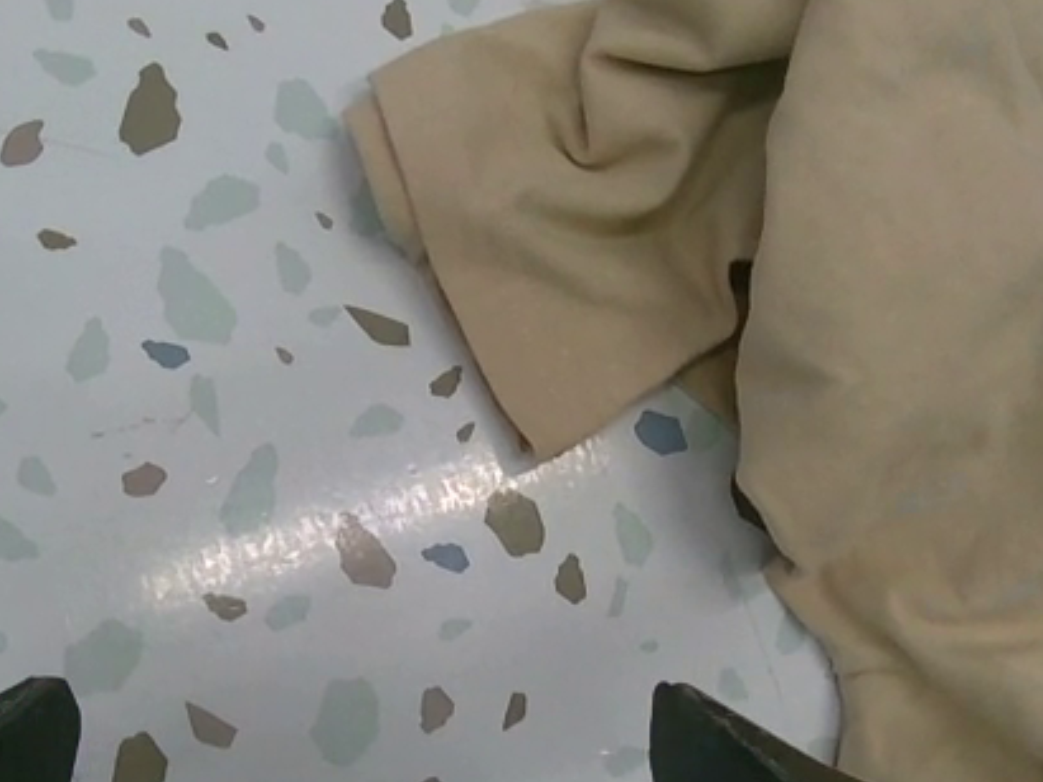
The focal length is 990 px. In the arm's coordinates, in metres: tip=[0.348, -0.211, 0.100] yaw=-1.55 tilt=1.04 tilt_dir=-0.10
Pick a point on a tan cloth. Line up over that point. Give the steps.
Tan cloth: at (952, 115)
Where the gripper would land: (297, 712)
Gap right in the image ~ 0.136 m
Gap up in the image ~ 0.132 m
Image right, in the arm's axes = (cos(yaw), sin(yaw)) = (cos(-1.55), sin(-1.55)) = (0.021, -1.000)
Image up, in the arm's axes = (-sin(yaw), cos(yaw)) = (1.000, 0.021)
Move = gap right * image right + gap up * image up = 0.136 * (0.021, -1.000) + 0.132 * (1.000, 0.021) = (0.135, -0.133) m
Goal = tip + move = (0.348, -0.211) + (0.135, -0.133) = (0.483, -0.344) m
Length of the move = sqrt(0.135**2 + (-0.133)**2) = 0.190 m
Lined up already (within 0.02 m)? 0.190 >= 0.02, so no
